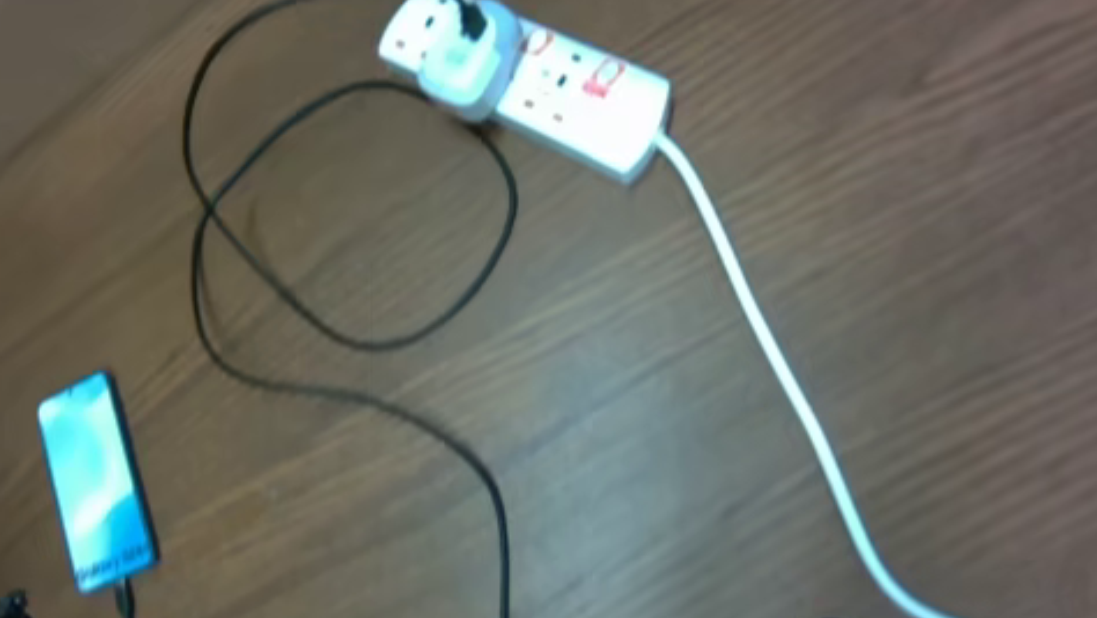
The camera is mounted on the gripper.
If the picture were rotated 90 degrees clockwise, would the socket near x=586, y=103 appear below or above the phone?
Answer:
below
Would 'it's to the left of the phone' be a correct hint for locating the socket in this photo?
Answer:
no
